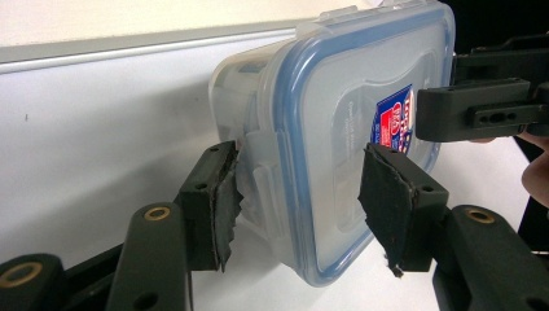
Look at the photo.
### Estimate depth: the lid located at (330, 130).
Depth: 0.088 metres.

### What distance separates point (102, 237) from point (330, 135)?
Straight line: 0.094 metres.

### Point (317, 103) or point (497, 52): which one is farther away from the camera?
Looks like point (497, 52).

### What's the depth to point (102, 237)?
Around 0.108 metres.

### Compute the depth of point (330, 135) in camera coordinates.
0.089 metres from the camera.

